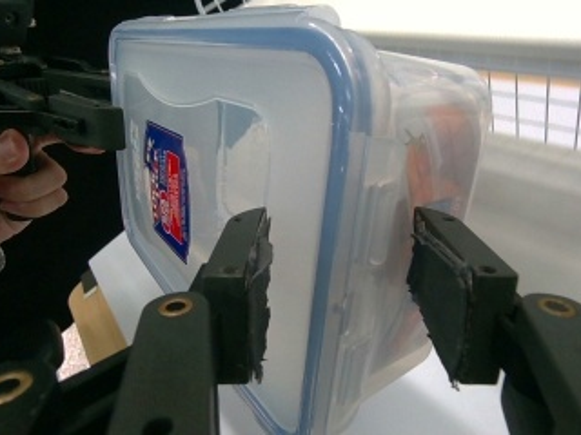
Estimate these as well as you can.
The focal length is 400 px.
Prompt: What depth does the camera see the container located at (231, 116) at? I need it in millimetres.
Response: Somewhere near 133 millimetres.

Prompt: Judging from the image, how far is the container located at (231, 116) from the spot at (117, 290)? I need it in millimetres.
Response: Close to 430 millimetres.

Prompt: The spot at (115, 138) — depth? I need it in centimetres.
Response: 21.3 centimetres, roughly.

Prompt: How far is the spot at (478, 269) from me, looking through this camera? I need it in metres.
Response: 0.072 metres, roughly.

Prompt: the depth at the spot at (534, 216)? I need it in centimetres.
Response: Somewhere near 30.1 centimetres.

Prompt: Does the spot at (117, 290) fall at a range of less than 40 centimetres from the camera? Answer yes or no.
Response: No.

